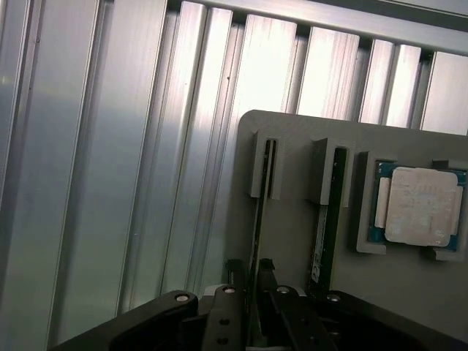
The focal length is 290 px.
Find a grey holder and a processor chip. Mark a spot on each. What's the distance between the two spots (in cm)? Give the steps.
Grey holder: at (292, 190), depth: about 16.9 cm
Processor chip: at (420, 205), depth: about 15.9 cm
Offset in the image plane: about 7.0 cm
Depth offset = 16.9 - 15.9 = 1.0 cm
Total distance = sqrt(offset in the image plane^2 + depth offset^2) = sqrt(7.0^2 + 1.0^2) = 7.1 cm
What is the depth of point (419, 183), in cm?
15.8
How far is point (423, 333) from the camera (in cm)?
7.8
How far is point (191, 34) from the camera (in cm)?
17.3
